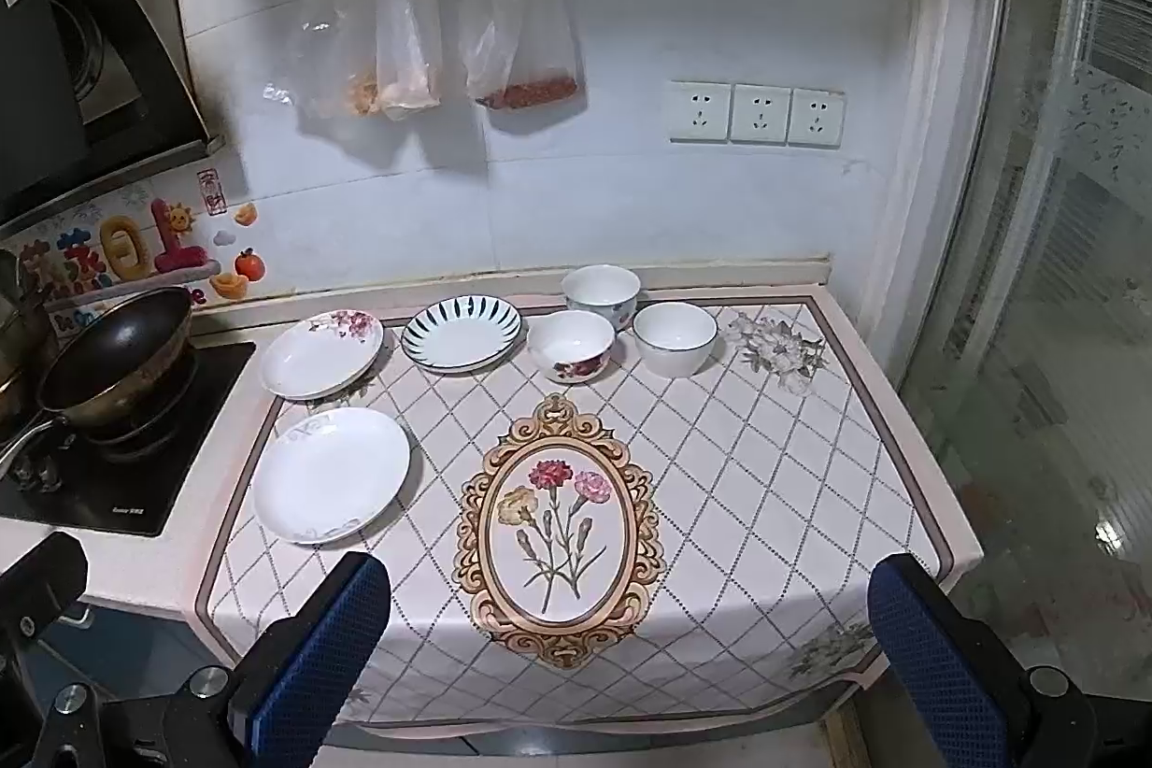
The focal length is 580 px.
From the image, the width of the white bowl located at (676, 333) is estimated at 4.2 in.
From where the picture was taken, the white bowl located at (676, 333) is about 31.5 in away.
